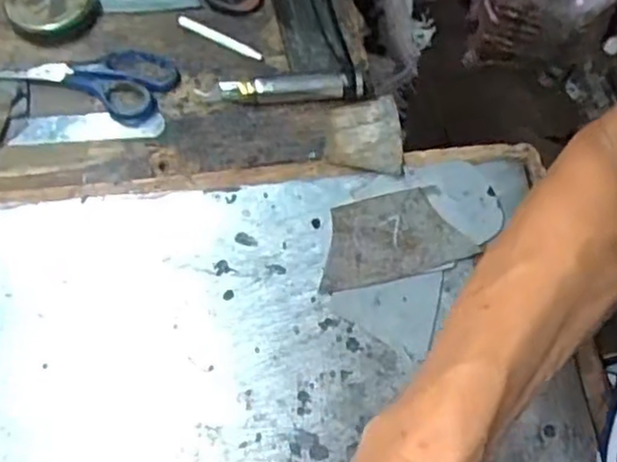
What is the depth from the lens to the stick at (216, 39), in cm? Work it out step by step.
Edges: (177, 18), (263, 59)
Actual size parallel to the image plane: about 8.7 cm
Size in the image = sqrt((263 - 177)^2 + (59 - 18)^2) = 95 px
Focal length: about 700 px
Depth = focal length * actual size / size in the image = 700 * 8.7 / 95 = 64.1 cm
